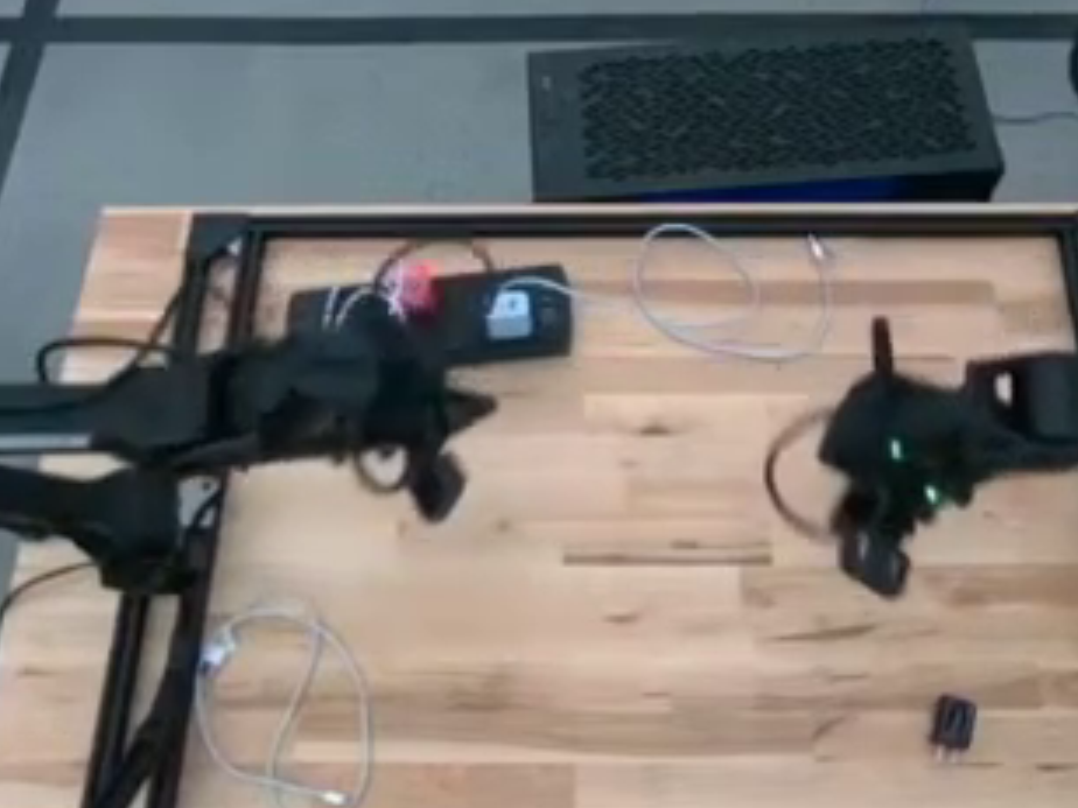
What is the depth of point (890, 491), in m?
0.857
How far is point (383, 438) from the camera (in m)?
0.860
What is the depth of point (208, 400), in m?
0.773
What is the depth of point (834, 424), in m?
0.843
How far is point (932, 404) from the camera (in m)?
0.742
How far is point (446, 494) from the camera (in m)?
0.838
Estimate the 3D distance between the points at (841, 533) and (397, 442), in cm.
35.0
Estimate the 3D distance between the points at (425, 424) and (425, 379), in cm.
4.8
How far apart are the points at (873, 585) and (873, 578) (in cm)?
1.0
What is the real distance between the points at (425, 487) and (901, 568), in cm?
36.2
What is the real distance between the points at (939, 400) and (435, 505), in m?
0.377
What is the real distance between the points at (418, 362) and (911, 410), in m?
0.353
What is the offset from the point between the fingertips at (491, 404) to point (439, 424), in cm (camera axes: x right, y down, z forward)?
-3.1, 1.5, -7.4
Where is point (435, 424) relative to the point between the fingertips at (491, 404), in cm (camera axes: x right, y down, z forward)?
-3.4, 1.5, -7.5
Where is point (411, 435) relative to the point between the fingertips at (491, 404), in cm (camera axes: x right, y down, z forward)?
-5.3, 2.3, -7.4
